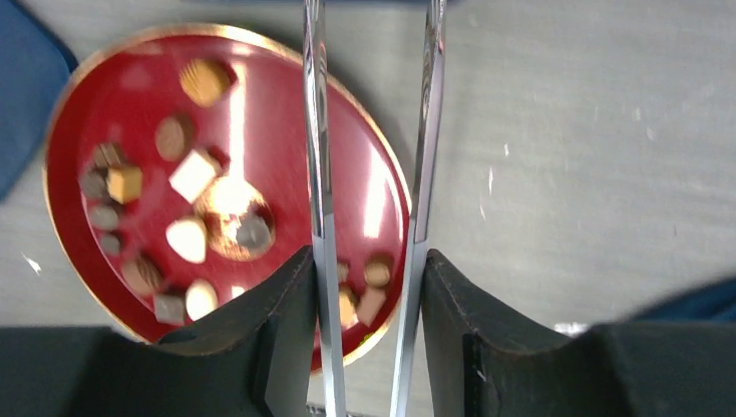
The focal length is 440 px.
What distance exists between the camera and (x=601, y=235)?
32.0 centimetres

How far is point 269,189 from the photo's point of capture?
34.6 centimetres

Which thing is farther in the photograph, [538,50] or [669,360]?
[538,50]

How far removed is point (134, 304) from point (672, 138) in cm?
46.0

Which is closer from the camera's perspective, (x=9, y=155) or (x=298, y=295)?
(x=298, y=295)

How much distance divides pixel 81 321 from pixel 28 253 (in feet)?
0.273

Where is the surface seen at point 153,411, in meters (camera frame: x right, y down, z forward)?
(-0.021, 0.020, 0.043)

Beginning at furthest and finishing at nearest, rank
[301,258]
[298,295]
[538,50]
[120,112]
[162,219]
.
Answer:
[162,219]
[120,112]
[538,50]
[301,258]
[298,295]

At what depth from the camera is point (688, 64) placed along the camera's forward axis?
0.267 metres

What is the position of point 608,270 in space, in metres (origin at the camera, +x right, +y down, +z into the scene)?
(0.186, 0.048, 0.331)

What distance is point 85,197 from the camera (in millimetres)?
373

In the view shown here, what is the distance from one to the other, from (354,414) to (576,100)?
1.151 ft

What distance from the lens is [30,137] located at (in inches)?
14.26

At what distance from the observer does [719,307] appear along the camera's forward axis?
0.306m

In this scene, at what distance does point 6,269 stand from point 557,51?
0.527 m

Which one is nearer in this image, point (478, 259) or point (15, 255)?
point (478, 259)

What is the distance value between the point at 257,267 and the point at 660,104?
0.327 m

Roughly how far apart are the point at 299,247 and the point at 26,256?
276mm

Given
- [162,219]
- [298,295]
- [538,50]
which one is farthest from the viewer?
[162,219]

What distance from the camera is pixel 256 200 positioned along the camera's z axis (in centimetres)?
35.1

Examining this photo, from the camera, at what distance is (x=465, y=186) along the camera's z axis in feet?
1.058

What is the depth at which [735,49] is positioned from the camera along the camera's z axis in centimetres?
25.9

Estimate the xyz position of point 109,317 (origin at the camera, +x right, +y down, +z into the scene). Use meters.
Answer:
(-0.256, 0.108, 0.433)
